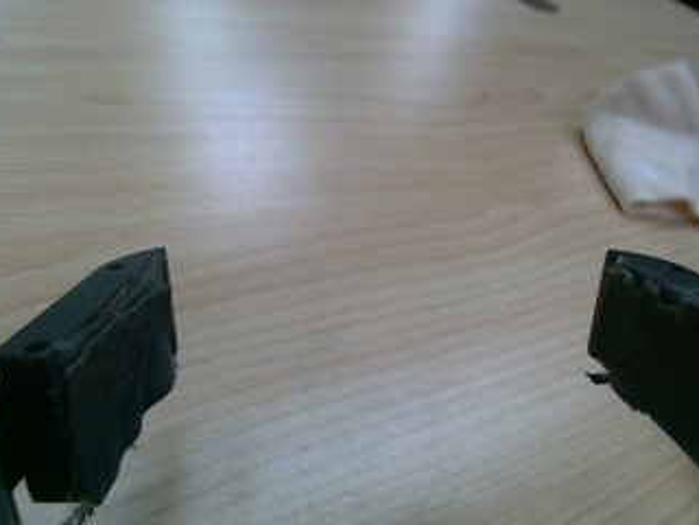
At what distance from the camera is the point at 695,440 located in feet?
0.24

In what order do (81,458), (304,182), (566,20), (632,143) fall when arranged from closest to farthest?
1. (81,458)
2. (304,182)
3. (632,143)
4. (566,20)

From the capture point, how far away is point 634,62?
1.273 feet

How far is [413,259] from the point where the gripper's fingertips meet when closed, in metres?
0.06

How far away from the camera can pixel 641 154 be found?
0.825ft

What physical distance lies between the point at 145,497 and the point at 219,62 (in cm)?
20.9

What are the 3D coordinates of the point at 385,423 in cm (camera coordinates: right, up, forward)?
(1.0, -4.4, 12.9)

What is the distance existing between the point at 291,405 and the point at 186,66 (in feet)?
0.60

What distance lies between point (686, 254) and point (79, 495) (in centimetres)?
24.4

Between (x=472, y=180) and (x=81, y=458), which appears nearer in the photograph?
(x=81, y=458)

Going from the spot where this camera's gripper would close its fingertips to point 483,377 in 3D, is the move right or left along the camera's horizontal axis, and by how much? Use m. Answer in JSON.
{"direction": "right", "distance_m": 0.035}

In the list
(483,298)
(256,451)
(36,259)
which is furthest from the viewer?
(483,298)

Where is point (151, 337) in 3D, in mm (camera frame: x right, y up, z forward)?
(-35, -13, 82)

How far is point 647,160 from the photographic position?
0.816 feet

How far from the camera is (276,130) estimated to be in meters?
0.21

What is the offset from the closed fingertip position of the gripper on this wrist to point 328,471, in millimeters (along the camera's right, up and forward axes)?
(-11, -44, 3)

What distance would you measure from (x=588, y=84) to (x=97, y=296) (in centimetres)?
35.7

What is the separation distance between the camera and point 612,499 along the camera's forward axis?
129mm

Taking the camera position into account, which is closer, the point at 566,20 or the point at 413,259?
the point at 413,259

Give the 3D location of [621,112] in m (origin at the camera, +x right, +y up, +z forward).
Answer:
(0.149, 0.082, 0.264)

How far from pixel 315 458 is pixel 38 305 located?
8.7cm

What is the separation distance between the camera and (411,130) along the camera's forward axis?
0.777 feet

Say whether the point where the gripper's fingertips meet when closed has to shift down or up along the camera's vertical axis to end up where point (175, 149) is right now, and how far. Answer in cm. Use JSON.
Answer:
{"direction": "up", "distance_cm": 5.3}

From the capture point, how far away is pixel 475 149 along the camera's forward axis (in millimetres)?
238

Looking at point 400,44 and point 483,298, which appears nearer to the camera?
point 483,298

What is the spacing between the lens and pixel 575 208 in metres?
0.22

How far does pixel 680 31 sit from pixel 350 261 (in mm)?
520
